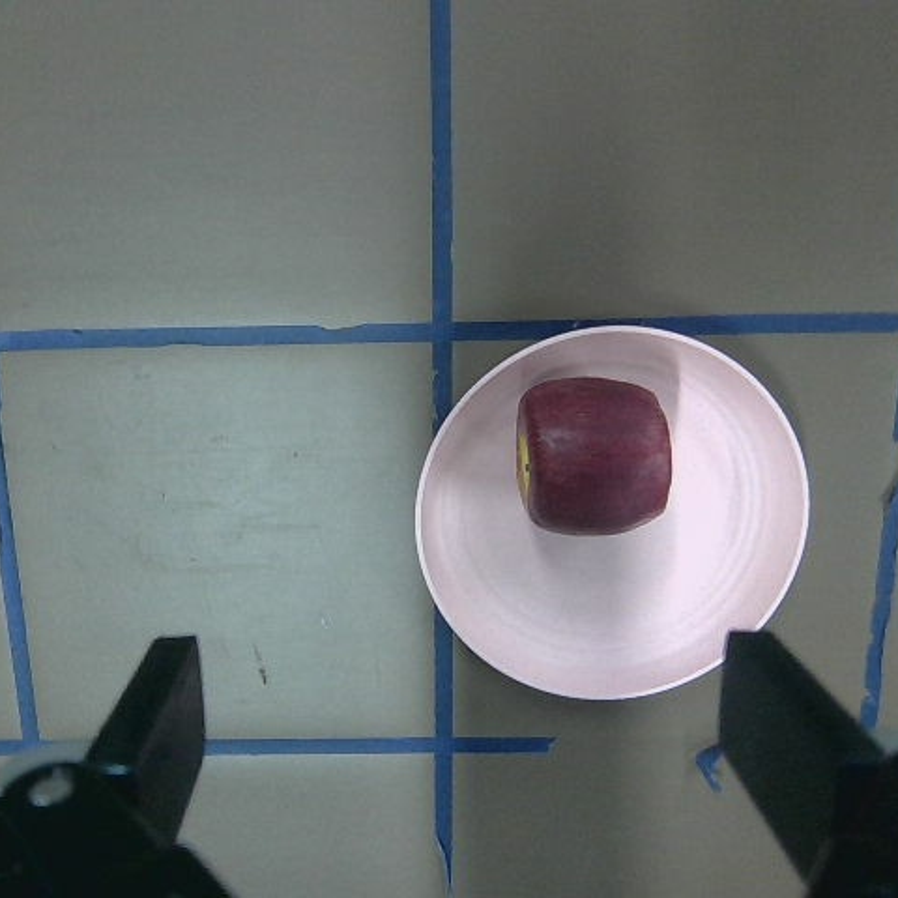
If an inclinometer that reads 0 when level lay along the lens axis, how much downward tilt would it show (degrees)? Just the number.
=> 76
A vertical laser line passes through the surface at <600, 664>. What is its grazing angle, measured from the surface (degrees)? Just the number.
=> 49
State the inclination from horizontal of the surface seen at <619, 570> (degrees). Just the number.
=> 1
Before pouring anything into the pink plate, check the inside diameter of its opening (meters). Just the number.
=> 0.19
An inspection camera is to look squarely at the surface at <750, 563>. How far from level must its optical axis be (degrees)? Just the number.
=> 53
